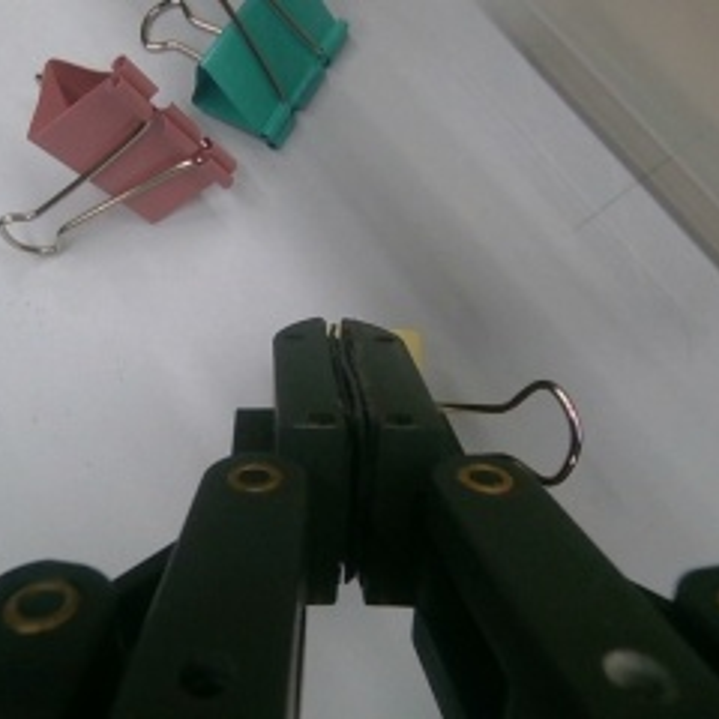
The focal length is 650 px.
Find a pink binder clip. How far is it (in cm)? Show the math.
Location: (130, 142)
Opposite edges: (34, 142), (198, 191)
Size in pixels = √((198 - 34)² + (191 - 142)²) = 171 px
Real size ≈ 4.0 cm
Depth = focal length × real size / size in pixels = 650 × 4.0 / 171 = 15.2 cm
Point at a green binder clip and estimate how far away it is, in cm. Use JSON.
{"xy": [274, 46], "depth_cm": 16.8}
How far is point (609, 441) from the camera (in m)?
0.158
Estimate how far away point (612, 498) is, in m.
0.155
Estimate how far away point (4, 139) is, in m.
0.178
